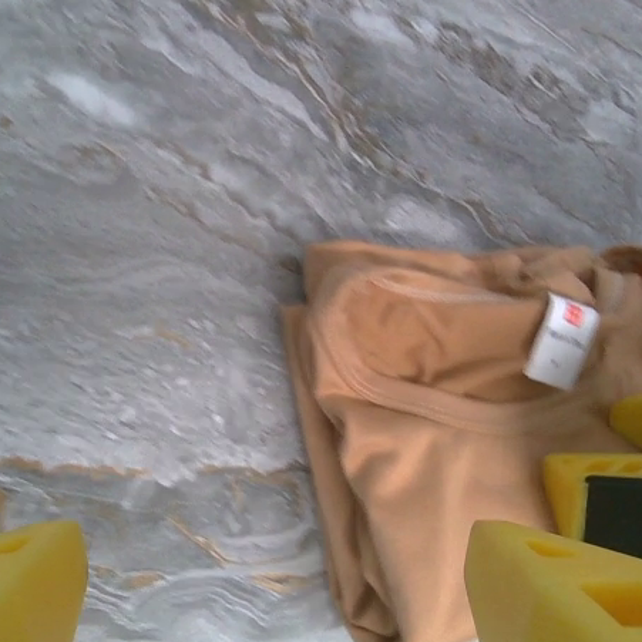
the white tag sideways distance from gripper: right 11 cm
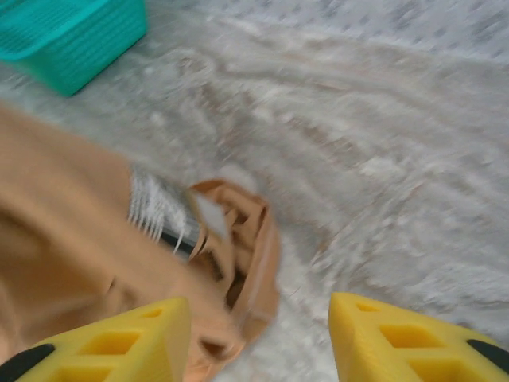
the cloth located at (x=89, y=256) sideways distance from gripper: left 9 cm
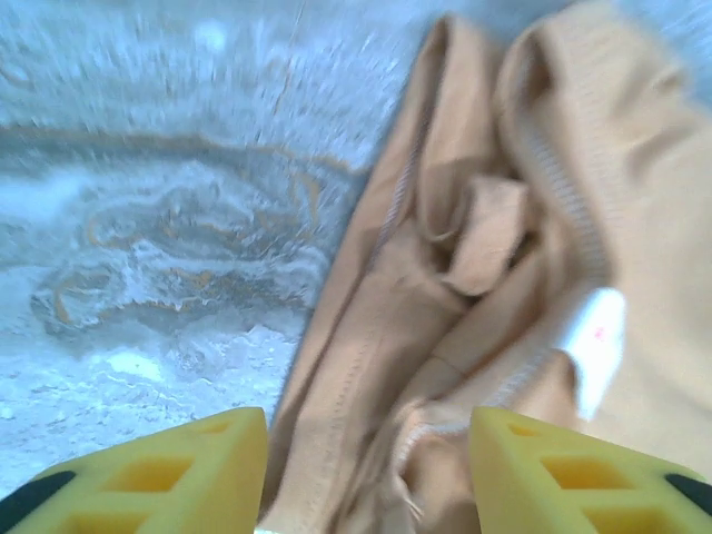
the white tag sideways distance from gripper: right 6 cm
